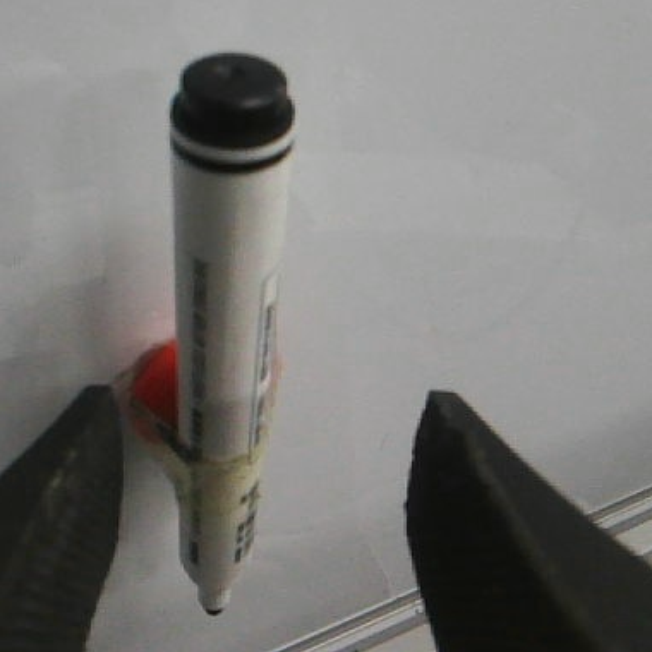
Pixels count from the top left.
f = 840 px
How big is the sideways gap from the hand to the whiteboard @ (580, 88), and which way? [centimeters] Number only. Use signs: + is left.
-6.5
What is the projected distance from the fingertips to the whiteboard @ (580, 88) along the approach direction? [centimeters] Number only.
7.5
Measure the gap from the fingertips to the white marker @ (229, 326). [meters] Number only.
0.018
